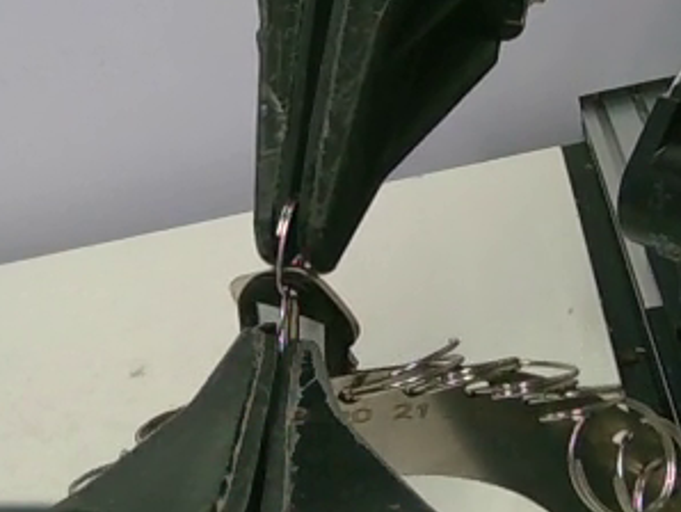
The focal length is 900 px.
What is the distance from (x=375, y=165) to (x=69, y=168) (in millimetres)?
700

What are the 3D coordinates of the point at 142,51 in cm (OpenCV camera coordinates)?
(-16.4, -17.0, 74.1)

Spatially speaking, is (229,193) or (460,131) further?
(229,193)

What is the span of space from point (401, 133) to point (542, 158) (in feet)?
1.801

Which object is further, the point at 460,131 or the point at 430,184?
the point at 460,131

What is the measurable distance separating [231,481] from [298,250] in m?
0.075

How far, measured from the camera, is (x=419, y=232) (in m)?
0.671

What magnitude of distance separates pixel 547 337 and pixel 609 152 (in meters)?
0.202

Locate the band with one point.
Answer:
(545, 414)

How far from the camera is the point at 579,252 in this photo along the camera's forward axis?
602mm

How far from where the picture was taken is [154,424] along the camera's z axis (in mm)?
581

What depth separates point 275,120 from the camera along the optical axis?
0.156m

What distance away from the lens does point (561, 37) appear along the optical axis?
0.715 metres

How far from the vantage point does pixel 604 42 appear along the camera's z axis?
715 mm

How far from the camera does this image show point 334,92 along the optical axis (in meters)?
0.152

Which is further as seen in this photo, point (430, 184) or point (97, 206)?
point (97, 206)

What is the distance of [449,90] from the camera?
0.625 ft

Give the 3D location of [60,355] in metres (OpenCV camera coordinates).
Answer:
(-0.213, 0.075, 0.676)
